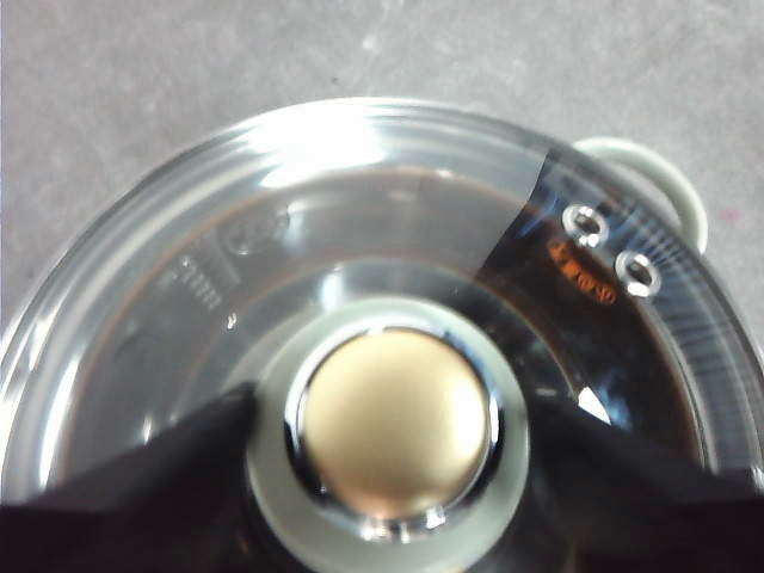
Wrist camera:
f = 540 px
<question>whats the distance to the lid seen at [216, 288] from the gripper fingers
A rough figure will do. Use a full sentence.</question>
<answer>From the fingertips, the distance to the lid seen at [216, 288] comes to 9 cm.</answer>
